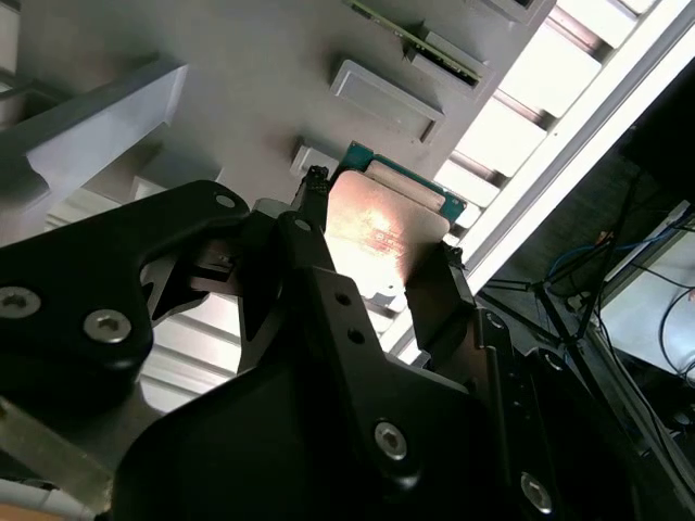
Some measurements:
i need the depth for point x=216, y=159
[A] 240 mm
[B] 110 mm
[A] 240 mm

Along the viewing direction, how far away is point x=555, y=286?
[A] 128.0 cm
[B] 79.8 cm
[A] 128.0 cm

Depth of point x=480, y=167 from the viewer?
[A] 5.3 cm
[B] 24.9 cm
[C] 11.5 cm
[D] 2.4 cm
[B] 24.9 cm

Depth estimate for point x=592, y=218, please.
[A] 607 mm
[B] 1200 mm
[B] 1200 mm

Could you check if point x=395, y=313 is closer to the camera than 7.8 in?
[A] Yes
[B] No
[B] No

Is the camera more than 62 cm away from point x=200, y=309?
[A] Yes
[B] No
[B] No

